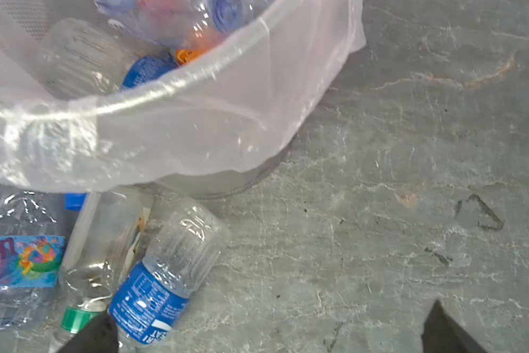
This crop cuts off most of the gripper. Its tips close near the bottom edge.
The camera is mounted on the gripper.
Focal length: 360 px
> Give me the depth of the plastic bag @ 61,120. Use centimetres. Answer in JSON.
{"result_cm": 14.7}
> what sideways move puts the gripper in line with the plastic bag @ 61,120? Use centimetres. Answer in JSON. Count left as positive.
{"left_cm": 8.3}
> How far is the plastic bag @ 61,120 from the tool's pointing line, up or down, in the wrist camera image? Use centimetres. Answer in JSON. Positive means down.
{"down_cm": -2.4}
